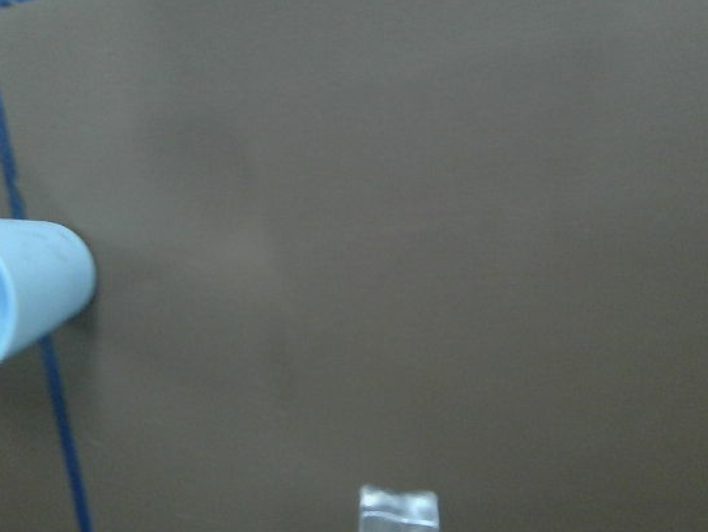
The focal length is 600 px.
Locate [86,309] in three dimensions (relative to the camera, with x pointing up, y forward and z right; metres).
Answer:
(-0.025, 0.354, -0.158)

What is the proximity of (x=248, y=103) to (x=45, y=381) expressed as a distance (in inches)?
8.32

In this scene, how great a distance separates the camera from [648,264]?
297 millimetres

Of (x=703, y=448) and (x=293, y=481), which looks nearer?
(x=703, y=448)

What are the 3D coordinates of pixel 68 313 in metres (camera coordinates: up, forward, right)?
(-0.026, 0.327, -0.156)

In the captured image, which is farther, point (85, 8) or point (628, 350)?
point (85, 8)

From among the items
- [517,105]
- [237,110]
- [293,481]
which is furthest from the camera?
[293,481]

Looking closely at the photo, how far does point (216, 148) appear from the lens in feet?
1.065

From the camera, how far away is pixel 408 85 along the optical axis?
0.992ft

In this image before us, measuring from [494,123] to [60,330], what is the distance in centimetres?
27.5

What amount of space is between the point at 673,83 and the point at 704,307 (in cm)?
10.8

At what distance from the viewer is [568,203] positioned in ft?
0.979

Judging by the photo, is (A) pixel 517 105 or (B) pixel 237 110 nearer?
(A) pixel 517 105

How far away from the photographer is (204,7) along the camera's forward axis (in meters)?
0.313

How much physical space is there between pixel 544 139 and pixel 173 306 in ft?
0.720

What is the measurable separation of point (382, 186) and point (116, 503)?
25.4 centimetres

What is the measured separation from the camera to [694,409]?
0.995ft

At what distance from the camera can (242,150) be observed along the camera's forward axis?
32.2cm

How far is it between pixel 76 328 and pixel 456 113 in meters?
0.251

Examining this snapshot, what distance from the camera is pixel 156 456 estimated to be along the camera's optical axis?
36.2 centimetres

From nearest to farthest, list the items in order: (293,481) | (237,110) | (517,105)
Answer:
1. (517,105)
2. (237,110)
3. (293,481)

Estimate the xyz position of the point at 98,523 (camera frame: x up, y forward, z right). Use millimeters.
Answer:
(-161, 377, -160)

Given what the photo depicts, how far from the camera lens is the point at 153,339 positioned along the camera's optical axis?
35.0 cm
